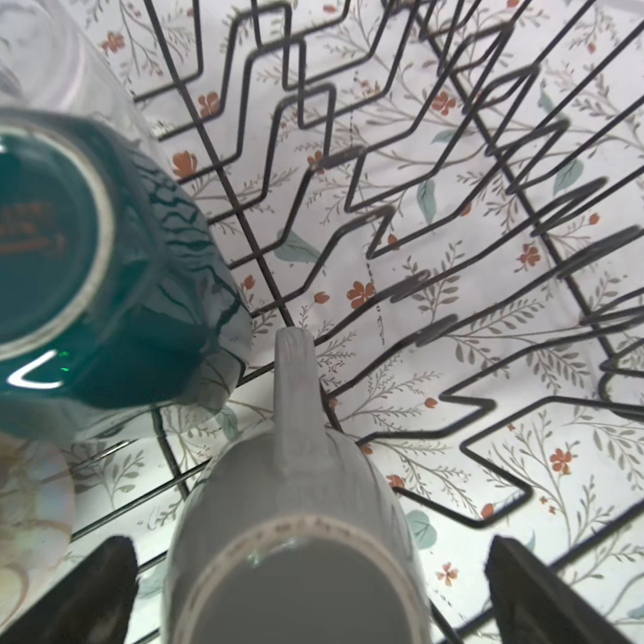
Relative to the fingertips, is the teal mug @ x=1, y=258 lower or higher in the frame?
Higher
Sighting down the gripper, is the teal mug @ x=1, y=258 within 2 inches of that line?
No
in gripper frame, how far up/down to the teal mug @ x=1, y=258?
Up 2.6 inches
